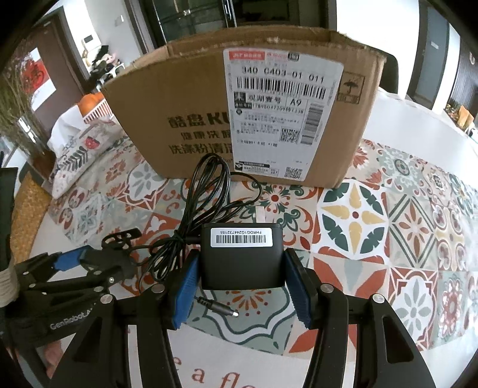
> Please tell me the depth of the black power adapter located at (241, 256) as seen from the camera. (Unit: centimetres) Roughly is fine. Answer in a sentence.
That's 10 centimeters.
> open gripper how much for the black power adapter located at (241, 256) (centimetres)? Roughly is fine. Tell me briefly.
Around 5 centimeters across.
> Depth reading at the barrel plug located at (221, 307) (centimetres)? Roughly is fine. Answer in a sentence.
That's 13 centimeters.
> depth of the open cardboard box located at (194, 104)
(Unit: centimetres) Roughly is fine. Answer in a sentence.
It's roughly 13 centimeters from the lens.
